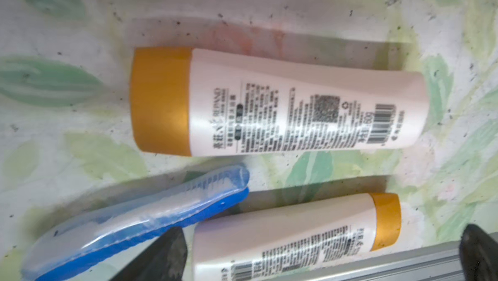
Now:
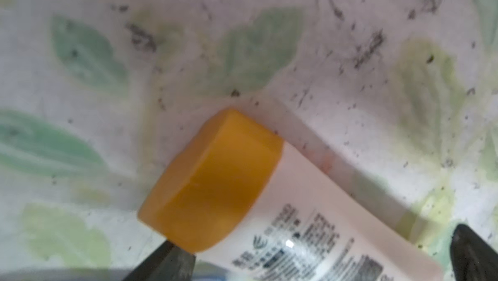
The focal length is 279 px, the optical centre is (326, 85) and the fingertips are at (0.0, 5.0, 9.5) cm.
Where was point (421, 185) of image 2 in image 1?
[376, 30]
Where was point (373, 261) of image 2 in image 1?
[325, 96]
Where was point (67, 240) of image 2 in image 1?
[107, 158]
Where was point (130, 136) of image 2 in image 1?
[108, 53]
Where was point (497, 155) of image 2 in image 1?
out of view
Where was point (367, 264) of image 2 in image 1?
[320, 100]
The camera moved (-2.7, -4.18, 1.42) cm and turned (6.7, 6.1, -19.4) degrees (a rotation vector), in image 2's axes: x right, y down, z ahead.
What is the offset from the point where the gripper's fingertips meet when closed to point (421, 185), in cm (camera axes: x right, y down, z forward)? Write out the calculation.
Match in image 1: (376, 30)
Lens distortion: small, but non-square pixels can throw off triangulation
Estimated depth ≈ 11.9 cm
Right of the camera ≈ 4.1 cm
Down from the camera ≈ 4.0 cm
From the fingertips = (right, down, depth) - fingertips = (4.1, 4.0, 11.9) - (0.0, 5.0, 9.5) = (4.1, -1.0, 2.4) cm
Is that point where the fingertips would close? no
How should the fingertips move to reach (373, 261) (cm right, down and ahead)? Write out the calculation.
Match in image 1: (325, 96)
Lens distortion: small
Corrected for the turn = (325, 96) rotated by (-6.7, -6.1, 19.4) degrees = (286, 123)
Shift in y = 123 - 261 = -138 px
Pixels from centre = 123 - 85 = 38 px
Depth = (focal length × move down - pixels from centre × move ahead) / shift = (279 × (-4.18) - 38 × 1.42) / (-138) = (-1166.22 - 53.96) / (-138) = -1220.18 / (-138) = 8.8 cm
Right of the camera ≈ 1.5 cm
Down from the camera ≈ 5.2 cm
From the fingertips = (right, down, depth) - fingertips = (1.5, 5.2, 8.8) - (0.0, 5.0, 9.5) = (1.5, 0.2, -0.7) cm
Is that point where the fingertips would close? yes
